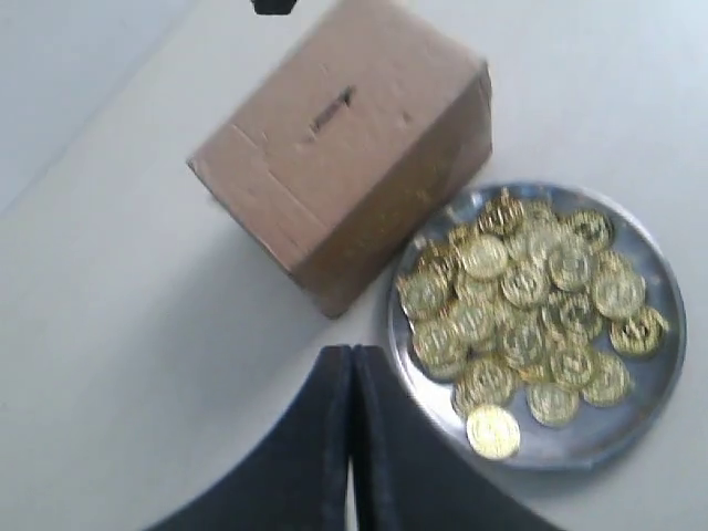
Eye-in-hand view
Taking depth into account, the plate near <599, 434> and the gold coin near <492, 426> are 67 mm apart.
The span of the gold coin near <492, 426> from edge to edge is 35 mm.
